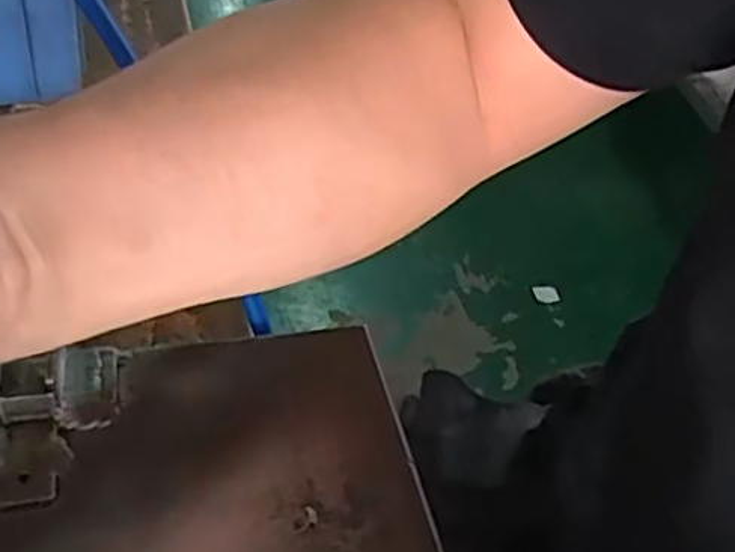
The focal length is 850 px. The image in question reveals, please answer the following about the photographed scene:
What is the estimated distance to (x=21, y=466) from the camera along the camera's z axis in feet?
0.971

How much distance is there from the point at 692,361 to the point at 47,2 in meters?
0.336

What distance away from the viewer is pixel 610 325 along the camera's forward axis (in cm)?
145.7

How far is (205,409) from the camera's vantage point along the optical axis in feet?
1.081

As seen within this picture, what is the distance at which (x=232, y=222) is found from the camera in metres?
0.242

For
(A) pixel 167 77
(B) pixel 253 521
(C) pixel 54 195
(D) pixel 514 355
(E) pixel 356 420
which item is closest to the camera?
(C) pixel 54 195

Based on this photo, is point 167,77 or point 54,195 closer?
point 54,195

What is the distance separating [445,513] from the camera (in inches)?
19.65

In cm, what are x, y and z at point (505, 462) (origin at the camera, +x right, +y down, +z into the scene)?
(8.0, 10.7, 51.9)

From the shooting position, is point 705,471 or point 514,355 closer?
point 705,471

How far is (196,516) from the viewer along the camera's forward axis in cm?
29.6

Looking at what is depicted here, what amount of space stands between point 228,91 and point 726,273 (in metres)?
0.163

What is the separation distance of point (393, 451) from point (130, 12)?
36.7 centimetres

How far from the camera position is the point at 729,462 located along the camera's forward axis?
28.8 cm

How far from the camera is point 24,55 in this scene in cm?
43.8

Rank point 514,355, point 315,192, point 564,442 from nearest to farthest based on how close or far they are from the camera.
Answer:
point 315,192 < point 564,442 < point 514,355

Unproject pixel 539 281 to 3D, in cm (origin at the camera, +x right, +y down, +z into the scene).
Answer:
(28.9, 0.5, 146.2)

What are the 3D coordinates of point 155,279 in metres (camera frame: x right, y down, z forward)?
(-0.058, 0.001, 0.231)

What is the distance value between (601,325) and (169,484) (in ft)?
4.035

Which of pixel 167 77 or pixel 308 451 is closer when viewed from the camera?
pixel 167 77

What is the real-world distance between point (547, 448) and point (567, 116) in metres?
0.235

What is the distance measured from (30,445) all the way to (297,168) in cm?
14.2

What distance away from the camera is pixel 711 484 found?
11.66 inches
